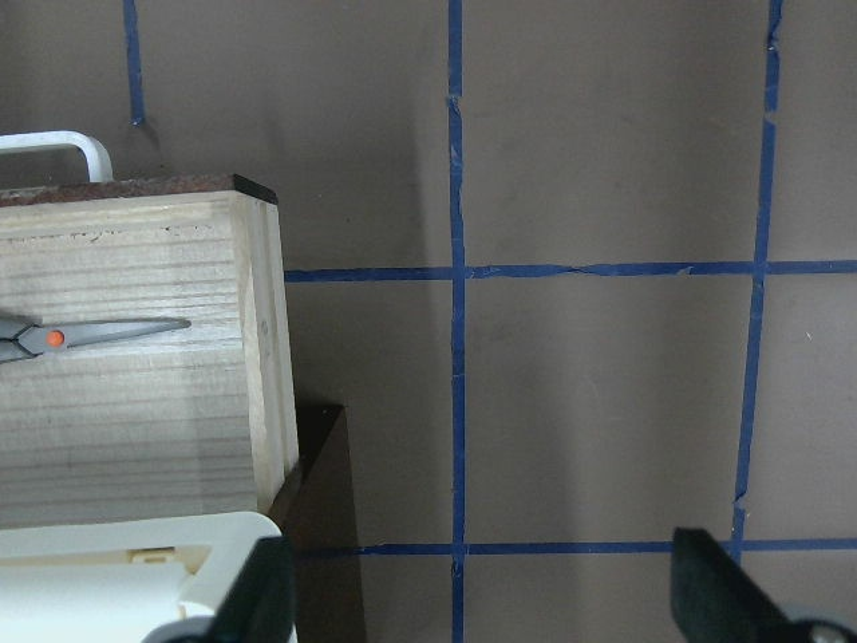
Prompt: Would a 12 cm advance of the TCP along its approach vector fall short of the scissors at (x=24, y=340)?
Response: yes

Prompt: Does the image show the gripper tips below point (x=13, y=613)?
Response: no

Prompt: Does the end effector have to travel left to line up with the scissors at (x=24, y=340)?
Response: yes

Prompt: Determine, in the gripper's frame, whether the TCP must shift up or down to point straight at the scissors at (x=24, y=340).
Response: up

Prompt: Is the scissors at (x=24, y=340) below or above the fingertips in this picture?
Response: above

